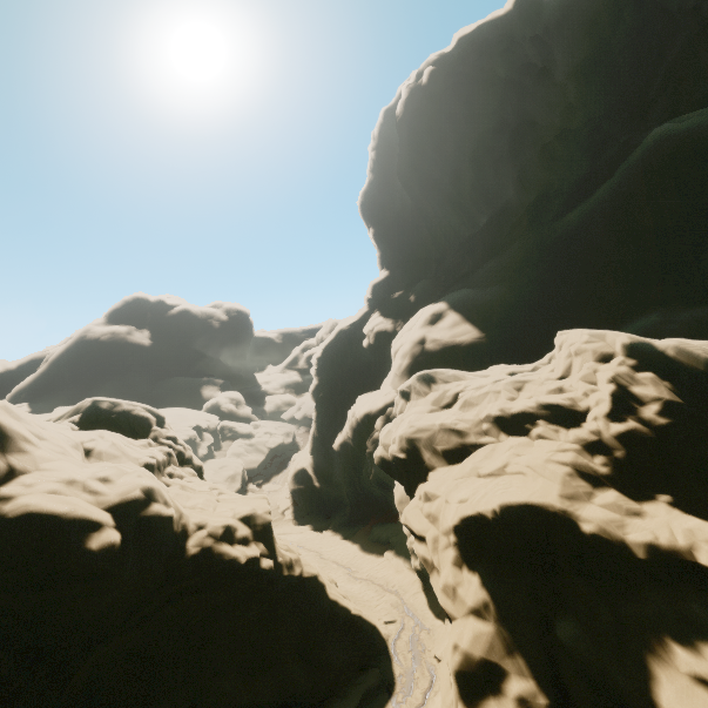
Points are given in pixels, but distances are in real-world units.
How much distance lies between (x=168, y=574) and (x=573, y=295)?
2680 centimetres

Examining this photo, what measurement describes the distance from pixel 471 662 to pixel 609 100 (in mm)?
42201

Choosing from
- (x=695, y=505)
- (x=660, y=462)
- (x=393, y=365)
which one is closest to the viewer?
(x=695, y=505)

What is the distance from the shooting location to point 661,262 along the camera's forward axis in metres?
23.5

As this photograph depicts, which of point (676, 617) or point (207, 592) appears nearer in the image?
point (676, 617)

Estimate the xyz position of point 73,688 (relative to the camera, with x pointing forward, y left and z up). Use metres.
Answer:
(10.04, 7.50, -8.93)

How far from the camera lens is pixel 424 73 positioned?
34.5m

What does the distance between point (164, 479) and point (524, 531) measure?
12.4 metres

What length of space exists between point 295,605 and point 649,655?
10586 millimetres

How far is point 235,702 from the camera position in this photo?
1158cm

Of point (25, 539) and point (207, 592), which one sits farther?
point (207, 592)

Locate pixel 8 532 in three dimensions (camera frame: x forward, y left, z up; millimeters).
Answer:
(7714, 7138, -3684)

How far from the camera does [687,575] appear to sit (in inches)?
349

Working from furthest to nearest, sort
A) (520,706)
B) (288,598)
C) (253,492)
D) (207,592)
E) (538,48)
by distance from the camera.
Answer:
(253,492) > (538,48) > (288,598) > (207,592) > (520,706)

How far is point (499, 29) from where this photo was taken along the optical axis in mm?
34032

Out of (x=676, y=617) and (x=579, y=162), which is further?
(x=579, y=162)

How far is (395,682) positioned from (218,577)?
345 inches

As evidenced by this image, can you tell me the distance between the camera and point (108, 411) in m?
16.0

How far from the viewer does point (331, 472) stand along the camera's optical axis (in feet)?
134

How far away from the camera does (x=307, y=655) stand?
13.7 meters

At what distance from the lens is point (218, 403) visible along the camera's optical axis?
67.0 meters

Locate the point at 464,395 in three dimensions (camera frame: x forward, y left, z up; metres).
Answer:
(16.69, -4.87, -1.80)

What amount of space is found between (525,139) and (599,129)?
5407 mm
